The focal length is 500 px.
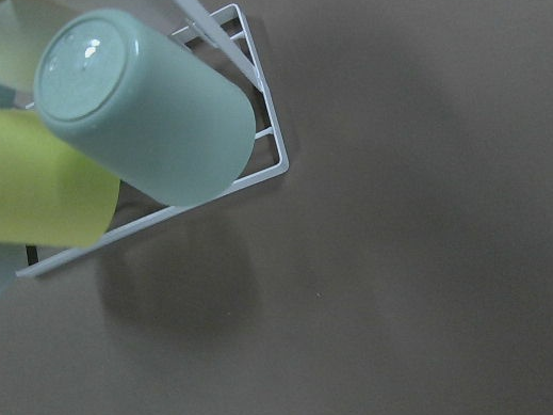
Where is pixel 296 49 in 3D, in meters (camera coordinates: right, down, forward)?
(0.015, -0.114, 0.354)

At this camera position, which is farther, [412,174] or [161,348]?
[161,348]

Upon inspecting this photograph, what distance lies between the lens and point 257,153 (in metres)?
0.352

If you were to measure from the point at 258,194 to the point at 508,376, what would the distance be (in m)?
0.188

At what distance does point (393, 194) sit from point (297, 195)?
0.211 feet

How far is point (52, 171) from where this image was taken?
0.242m

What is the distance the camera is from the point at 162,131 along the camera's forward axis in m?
0.198

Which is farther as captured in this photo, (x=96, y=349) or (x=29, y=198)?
(x=96, y=349)

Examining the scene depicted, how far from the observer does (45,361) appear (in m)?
0.396

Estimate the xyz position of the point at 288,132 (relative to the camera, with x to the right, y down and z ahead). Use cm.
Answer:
(0.8, -5.2, 34.5)

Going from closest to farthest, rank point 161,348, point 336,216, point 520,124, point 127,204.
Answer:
point 520,124 → point 336,216 → point 161,348 → point 127,204

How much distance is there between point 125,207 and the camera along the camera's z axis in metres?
0.388

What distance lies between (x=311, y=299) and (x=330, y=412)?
0.068 m

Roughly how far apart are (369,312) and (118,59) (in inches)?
7.98

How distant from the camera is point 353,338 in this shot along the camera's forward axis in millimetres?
303

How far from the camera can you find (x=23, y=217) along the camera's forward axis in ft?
0.797

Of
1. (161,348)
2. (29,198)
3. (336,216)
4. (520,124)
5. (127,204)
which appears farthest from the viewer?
(127,204)

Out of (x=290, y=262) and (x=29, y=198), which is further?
(x=290, y=262)

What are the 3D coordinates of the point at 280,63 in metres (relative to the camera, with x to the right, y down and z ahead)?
(0.003, -0.104, 0.357)

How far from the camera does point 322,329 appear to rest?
12.28 inches

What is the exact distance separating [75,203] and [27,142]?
36mm

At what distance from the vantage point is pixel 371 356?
29.7cm

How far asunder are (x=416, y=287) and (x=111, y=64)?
207 mm
